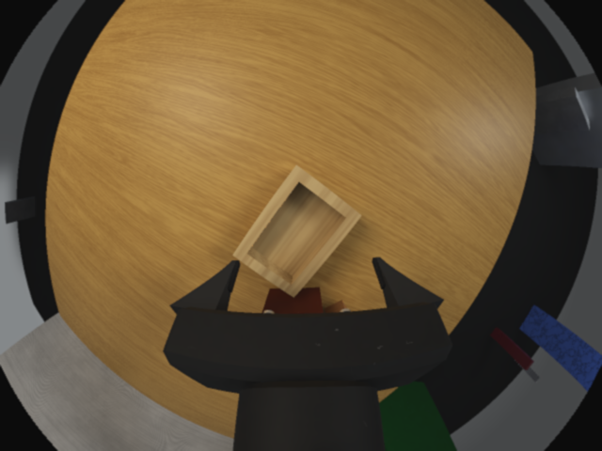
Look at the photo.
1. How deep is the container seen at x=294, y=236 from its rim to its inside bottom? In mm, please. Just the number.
16
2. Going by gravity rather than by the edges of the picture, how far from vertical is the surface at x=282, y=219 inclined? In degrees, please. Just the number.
90
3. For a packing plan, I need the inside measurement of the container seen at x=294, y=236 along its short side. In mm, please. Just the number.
45
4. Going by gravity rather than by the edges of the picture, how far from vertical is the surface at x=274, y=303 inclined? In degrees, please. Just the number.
0
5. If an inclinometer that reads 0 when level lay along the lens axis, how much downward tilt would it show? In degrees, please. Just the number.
79
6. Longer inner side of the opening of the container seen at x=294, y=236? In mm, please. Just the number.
70
